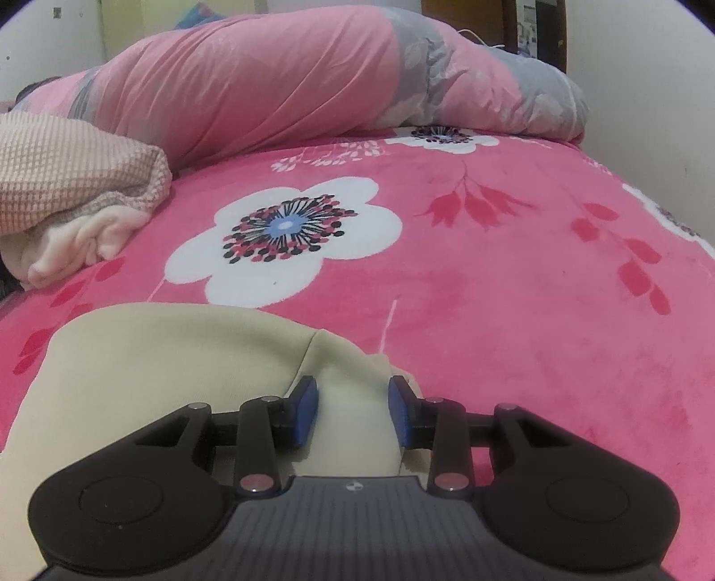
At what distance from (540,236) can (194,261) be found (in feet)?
1.141

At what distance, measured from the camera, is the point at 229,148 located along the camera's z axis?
52.5cm

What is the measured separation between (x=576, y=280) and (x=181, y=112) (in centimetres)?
59.8

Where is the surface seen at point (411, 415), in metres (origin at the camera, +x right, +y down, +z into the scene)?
(0.017, 0.032, 0.094)

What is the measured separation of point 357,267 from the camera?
270 millimetres

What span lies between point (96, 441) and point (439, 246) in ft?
0.935

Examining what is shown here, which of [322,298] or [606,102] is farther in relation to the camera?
[606,102]

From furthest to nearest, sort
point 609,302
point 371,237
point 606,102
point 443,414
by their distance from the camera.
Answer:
point 606,102, point 371,237, point 609,302, point 443,414

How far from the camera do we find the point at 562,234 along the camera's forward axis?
0.290 m

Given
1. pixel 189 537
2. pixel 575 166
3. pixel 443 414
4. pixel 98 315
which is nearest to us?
pixel 189 537

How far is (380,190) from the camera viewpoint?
38.5cm

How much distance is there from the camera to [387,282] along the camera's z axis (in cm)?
25.3

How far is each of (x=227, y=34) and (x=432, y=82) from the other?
1.278ft

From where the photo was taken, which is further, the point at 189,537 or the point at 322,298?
the point at 322,298

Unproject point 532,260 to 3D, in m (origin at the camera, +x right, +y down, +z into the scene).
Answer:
(0.154, -0.041, 0.260)

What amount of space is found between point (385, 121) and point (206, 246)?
43.1cm

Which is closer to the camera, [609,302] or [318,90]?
[609,302]

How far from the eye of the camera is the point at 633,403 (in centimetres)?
14.0

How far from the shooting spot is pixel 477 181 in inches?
15.67

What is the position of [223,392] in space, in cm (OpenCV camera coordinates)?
(-5.3, 3.4, 12.5)

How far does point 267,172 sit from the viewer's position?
46.9 cm

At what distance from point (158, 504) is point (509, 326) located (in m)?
0.212

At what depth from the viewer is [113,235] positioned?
0.350 meters
